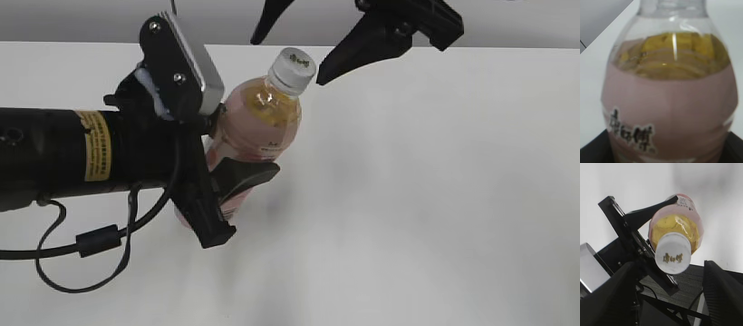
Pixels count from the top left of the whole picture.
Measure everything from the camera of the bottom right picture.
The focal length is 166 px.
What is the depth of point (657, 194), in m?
0.42
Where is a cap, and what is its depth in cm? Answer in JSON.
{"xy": [673, 253], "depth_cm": 12.8}
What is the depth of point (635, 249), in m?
0.20
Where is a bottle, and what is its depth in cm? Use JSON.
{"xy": [677, 229], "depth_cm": 15.0}
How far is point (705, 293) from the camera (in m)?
0.11
